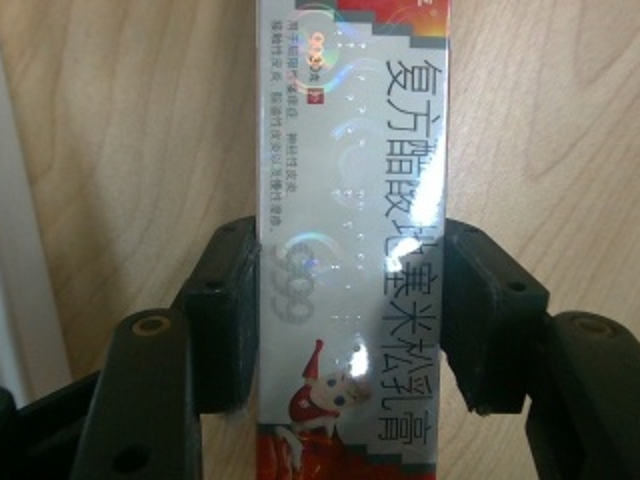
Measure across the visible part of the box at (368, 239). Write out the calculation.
Actual span ≈ 3.7 cm
Edge pixels: (261, 239), (441, 240)
Span in pixels = √((441 − 261)² + (240 − 239)²) = 180 px
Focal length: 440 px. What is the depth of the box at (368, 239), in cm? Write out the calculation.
Depth = focal length × actual span / span in pixels = 440 × 3.7 / 180 = 9.0 cm
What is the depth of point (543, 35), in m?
0.117
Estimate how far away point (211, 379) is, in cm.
7.7
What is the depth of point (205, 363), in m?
0.076
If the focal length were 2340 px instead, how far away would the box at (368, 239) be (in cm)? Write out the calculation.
Depth = focal length × actual span / span in pixels = 2340 × 3.7 / 180 = 48.1 cm
